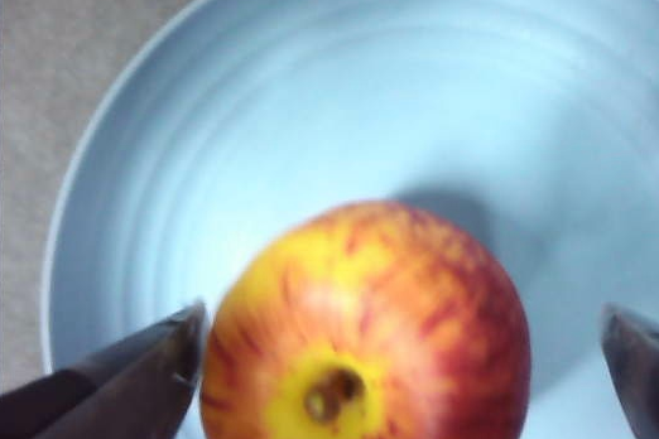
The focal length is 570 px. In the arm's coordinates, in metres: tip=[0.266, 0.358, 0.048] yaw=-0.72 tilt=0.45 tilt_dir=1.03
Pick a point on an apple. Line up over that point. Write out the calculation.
Apple: at (369, 348)
Where the gripper would land: (408, 318)
Offset right in the image ≈ -0.004 m
Offset up in the image ≈ -0.001 m
Image right, in the arm's axes = (cos(yaw), sin(yaw)) = (cos(-0.72), sin(-0.72)) = (0.752, -0.659)
Image up, in the arm's axes = (-sin(yaw), cos(yaw)) = (0.659, 0.752)
Move = offset right · image right + offset up · image up = -0.004 · (0.752, -0.659) + (-0.001) · (0.659, 0.752) = (-0.004, 0.002) m
New position = tip + move = (0.266, 0.358) + (-0.004, 0.002) = (0.262, 0.360) m
Length of the move = √((-0.004)² + 0.002²) = 0.004 m
Lined up to begin with (within 0.02 m)? 0.004 < 0.02, so yes
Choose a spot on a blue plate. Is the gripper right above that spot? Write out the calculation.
Blue plate: at (484, 75)
Where the gripper would land: (408, 318)
Offset right in the image ≈ 0.018 m
Offset up in the image ≈ 0.065 m
Image right, in the arm's axes = (cos(yaw), sin(yaw)) = (cos(-0.72), sin(-0.72)) = (0.752, -0.659)
Image up, in the arm's axes = (-sin(yaw), cos(yaw)) = (0.659, 0.752)
Move = offset right · image right + offset up · image up = 0.018 · (0.752, -0.659) + 0.065 · (0.659, 0.752) = (0.056, 0.037) m
New position = tip + move = (0.266, 0.358) + (0.056, 0.037) = (0.322, 0.395) m
Length of the move = √(0.056² + 0.037²) = 0.067 m
Lined up (within 0.02 m)? 0.067 ≥ 0.02, so no
